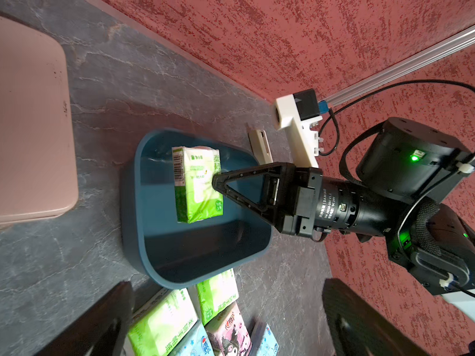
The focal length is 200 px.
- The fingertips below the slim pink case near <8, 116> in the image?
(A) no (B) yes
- (B)
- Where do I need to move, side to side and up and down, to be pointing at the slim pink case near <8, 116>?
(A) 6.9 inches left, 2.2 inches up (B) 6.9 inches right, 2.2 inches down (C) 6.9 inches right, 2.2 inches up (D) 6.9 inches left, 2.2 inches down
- (A)
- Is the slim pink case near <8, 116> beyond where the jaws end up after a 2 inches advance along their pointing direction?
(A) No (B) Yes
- (B)
